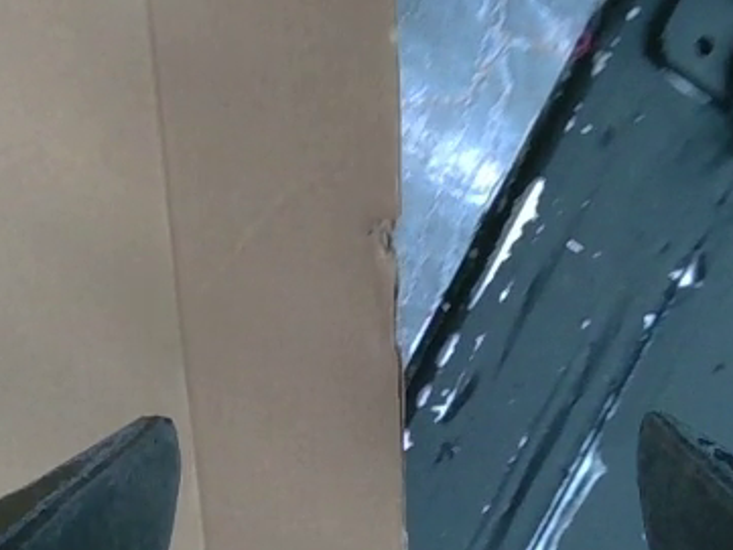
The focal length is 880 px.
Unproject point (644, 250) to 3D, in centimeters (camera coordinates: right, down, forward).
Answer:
(9.2, -0.8, 28.7)

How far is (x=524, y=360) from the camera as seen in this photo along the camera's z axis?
285 mm

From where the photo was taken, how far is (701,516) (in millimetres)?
112

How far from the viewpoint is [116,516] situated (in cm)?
11.7

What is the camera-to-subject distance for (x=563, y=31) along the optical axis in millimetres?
278

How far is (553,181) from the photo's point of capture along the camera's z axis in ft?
0.925

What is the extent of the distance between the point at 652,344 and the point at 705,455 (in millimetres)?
181

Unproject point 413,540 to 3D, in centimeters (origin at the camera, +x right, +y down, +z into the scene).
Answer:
(1.6, 8.8, 28.6)

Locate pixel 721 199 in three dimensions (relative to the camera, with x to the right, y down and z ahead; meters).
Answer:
(0.119, -0.025, 0.288)

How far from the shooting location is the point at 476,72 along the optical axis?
0.276 meters

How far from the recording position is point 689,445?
12.1 cm

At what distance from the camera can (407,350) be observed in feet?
0.924

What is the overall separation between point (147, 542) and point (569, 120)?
20.1 cm

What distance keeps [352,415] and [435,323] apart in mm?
99

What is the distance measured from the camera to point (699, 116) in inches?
11.24
